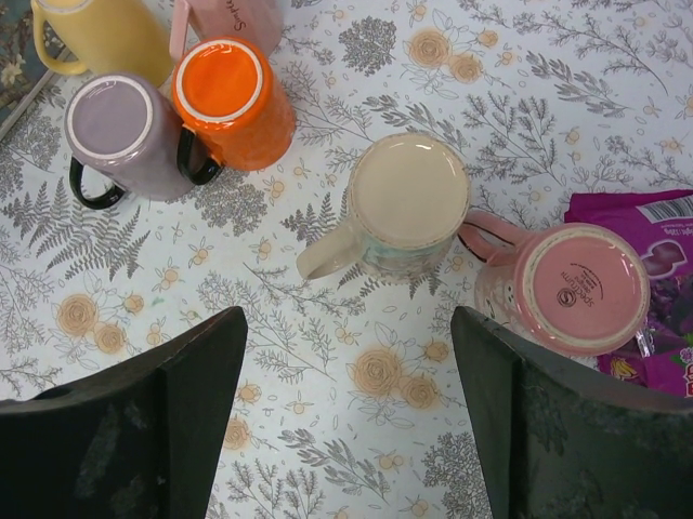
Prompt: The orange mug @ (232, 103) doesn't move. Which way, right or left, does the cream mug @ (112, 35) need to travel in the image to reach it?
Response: Right

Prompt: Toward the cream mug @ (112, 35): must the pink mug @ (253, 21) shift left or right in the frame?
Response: Left

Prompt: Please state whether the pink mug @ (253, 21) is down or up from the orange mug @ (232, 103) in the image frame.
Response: Up

